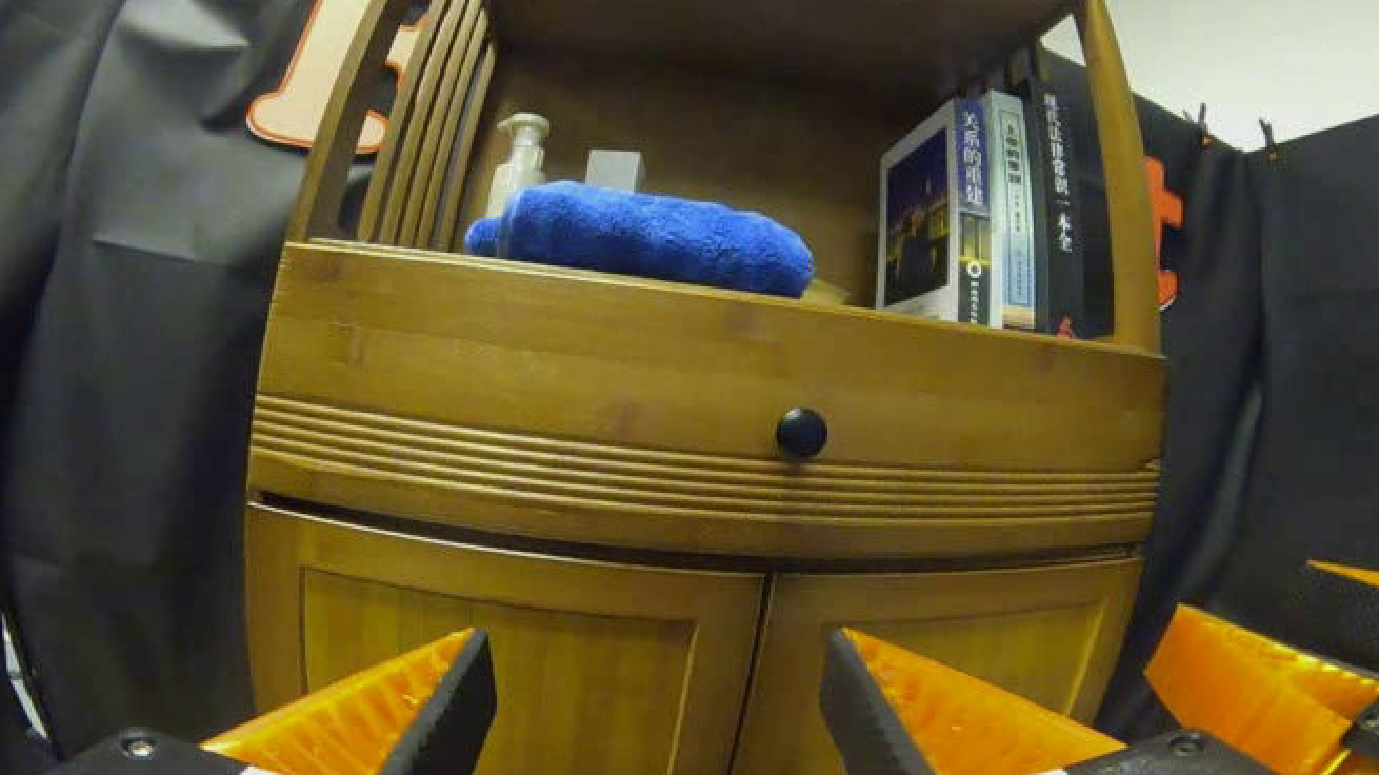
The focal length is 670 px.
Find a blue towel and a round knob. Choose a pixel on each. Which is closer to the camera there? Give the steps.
Blue towel: pixel (641, 234), depth ≈ 35.3 cm
Round knob: pixel (801, 430), depth ≈ 30.8 cm
Depths: 30.8 < 35.3
Closer: round knob
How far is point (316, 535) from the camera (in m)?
0.284
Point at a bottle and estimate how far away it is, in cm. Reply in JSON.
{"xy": [521, 171], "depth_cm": 58.0}
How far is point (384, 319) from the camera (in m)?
0.302
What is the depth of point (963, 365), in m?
0.327
